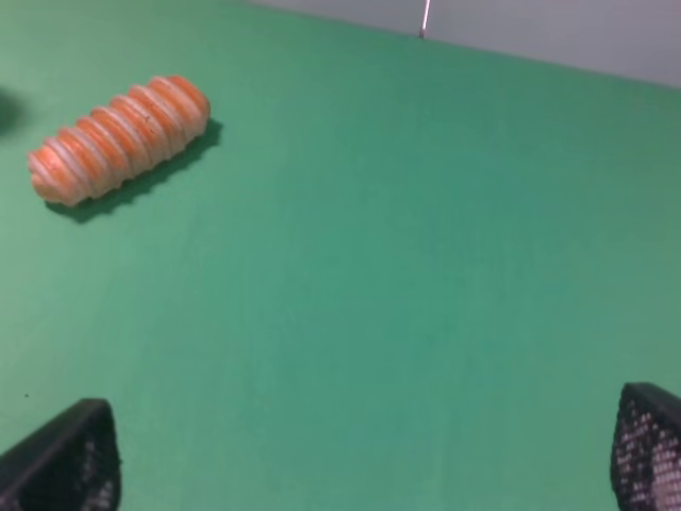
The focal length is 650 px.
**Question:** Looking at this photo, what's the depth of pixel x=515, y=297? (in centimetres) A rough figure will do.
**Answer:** 45 centimetres

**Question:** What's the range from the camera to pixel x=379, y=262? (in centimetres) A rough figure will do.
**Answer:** 46 centimetres

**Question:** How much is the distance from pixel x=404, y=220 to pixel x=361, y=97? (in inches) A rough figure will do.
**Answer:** 6 inches

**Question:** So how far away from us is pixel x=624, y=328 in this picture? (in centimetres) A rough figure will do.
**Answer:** 44 centimetres

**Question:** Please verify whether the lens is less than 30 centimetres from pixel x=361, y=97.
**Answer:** no

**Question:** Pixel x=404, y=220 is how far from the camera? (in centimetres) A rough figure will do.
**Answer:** 49 centimetres

